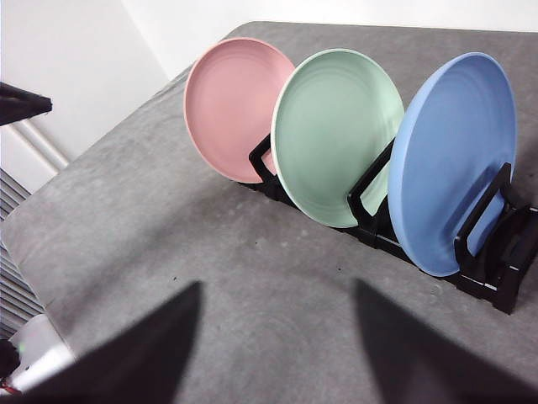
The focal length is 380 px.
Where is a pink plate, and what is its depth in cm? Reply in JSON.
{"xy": [234, 84], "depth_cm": 54.6}
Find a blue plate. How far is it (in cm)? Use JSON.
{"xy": [455, 140], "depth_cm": 37.1}
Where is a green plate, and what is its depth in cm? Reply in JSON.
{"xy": [339, 113], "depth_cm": 44.6}
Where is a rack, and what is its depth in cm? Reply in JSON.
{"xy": [490, 275], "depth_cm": 35.9}
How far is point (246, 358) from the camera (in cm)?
40.4
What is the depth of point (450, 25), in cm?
68.3
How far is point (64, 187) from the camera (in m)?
0.784
